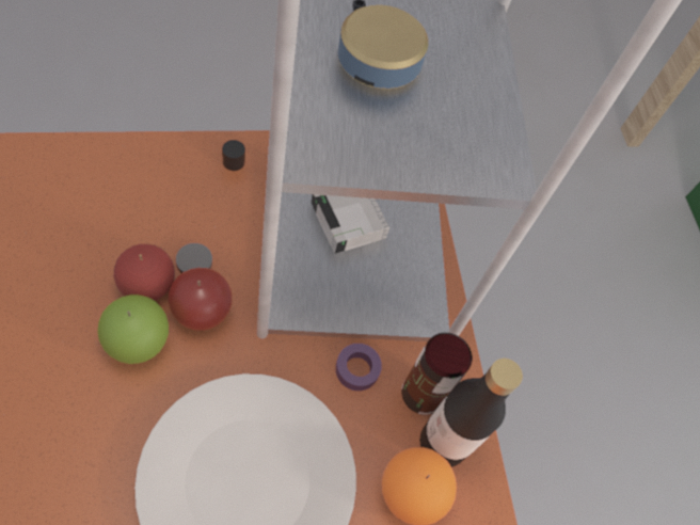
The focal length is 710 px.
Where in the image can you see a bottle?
[471,412]

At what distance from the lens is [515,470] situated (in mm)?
1752

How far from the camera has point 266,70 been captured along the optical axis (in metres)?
2.278

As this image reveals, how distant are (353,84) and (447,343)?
29.2 centimetres

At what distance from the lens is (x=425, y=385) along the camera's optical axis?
799 millimetres

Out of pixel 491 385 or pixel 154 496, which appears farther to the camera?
pixel 154 496

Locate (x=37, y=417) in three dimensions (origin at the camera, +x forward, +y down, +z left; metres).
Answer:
(0.809, 0.176, 0.353)

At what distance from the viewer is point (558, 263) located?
6.784 feet

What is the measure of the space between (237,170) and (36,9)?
166.9 centimetres

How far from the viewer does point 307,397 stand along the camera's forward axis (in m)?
0.846

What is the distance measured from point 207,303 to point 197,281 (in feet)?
0.094

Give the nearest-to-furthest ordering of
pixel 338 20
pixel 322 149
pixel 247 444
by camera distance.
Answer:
pixel 322 149
pixel 338 20
pixel 247 444

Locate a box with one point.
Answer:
(349,221)

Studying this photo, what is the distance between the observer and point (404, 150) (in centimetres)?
65.4

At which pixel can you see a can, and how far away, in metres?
[382, 46], 0.667 metres

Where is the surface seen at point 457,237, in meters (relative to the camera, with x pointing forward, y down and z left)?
(2.063, -0.073, -0.309)

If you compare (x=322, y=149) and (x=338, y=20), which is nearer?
(x=322, y=149)

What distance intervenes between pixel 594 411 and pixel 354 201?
3.887 ft

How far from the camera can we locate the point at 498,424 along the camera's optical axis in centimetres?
72.8

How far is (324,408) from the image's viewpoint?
841 millimetres
